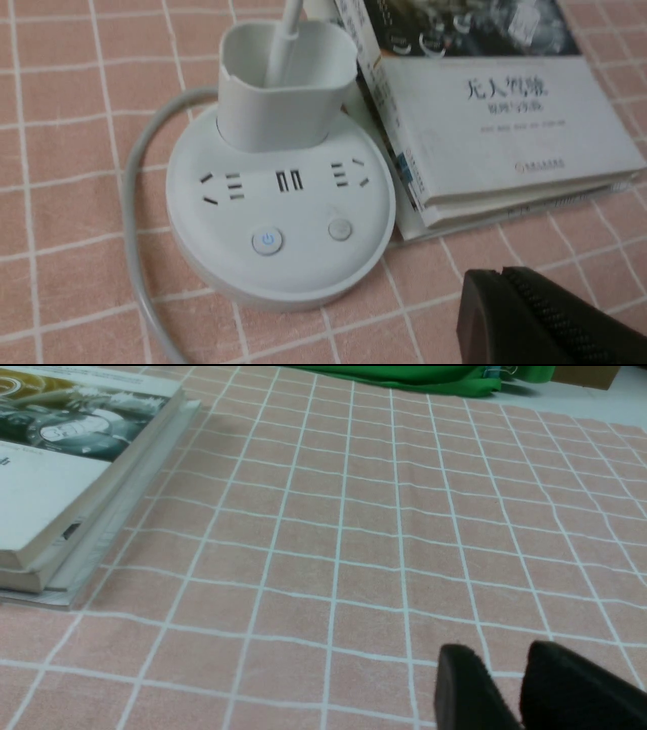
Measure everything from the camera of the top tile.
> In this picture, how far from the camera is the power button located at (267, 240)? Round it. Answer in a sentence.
The camera is separated from the power button located at (267, 240) by 10 inches.
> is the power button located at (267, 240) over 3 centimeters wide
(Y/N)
N
